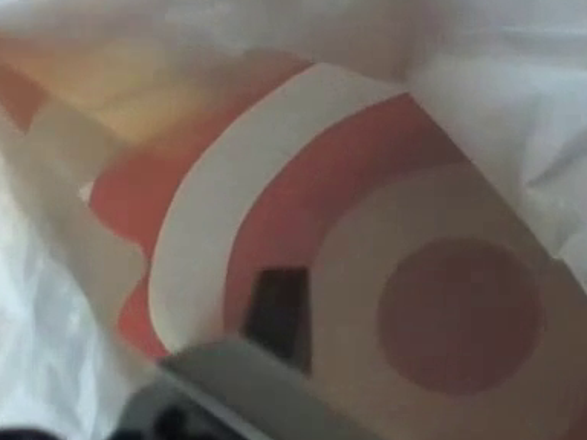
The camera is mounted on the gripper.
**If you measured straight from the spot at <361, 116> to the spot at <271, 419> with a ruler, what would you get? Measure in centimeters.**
roughly 20.0 cm

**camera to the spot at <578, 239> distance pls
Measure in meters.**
roughly 0.262 m

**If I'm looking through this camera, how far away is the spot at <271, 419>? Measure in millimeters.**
roughly 110 mm

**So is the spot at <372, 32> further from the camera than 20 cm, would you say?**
yes

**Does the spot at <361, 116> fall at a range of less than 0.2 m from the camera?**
no

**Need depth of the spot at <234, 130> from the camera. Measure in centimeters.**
roughly 30.9 cm

